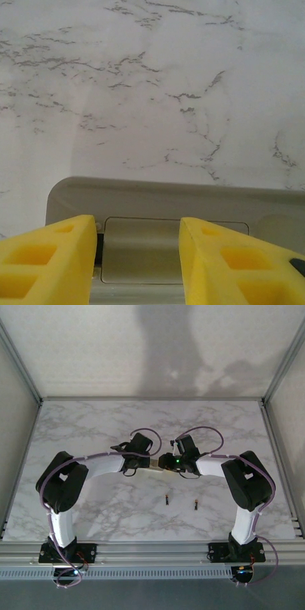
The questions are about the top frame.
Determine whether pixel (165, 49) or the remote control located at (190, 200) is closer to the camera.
The remote control located at (190, 200).
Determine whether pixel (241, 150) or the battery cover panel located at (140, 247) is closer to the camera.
The battery cover panel located at (140, 247).
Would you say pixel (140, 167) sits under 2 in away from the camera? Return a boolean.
False
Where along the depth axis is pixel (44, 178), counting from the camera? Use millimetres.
112 mm.
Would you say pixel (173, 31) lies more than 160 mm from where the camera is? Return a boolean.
False
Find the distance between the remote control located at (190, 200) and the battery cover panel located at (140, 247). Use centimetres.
2.6 cm.
